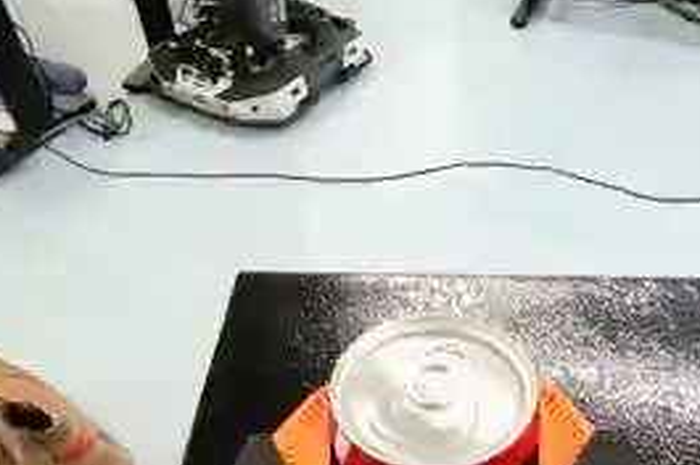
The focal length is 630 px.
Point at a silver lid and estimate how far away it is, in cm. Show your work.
Position in the image: (437, 394)
Edge pixels: (331, 386), (533, 403)
Apparent size = sqrt((533 - 331)^2 + (403 - 386)^2) = 203 px
Physical size: about 5.6 cm
Depth = focal length * physical size / apparent size = 630 * 5.6 / 203 = 17.4 cm
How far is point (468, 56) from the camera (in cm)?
234.1
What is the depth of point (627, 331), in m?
0.328
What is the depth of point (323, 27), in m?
2.099
